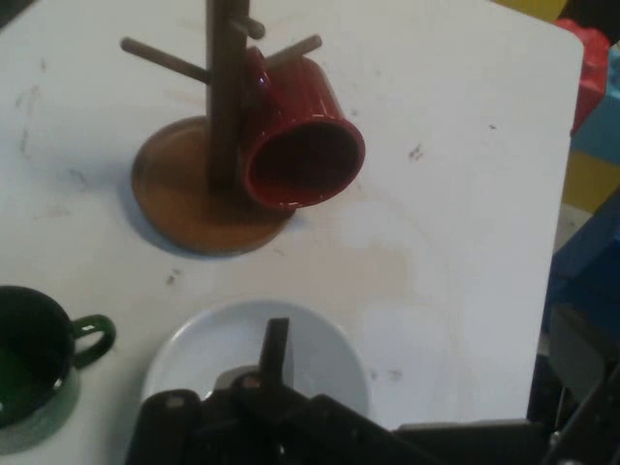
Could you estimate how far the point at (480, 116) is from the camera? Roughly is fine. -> It's roughly 64 cm from the lens.
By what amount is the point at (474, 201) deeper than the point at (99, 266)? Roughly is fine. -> Approximately 11 cm.
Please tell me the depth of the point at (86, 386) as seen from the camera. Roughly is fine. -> 42 cm or so.
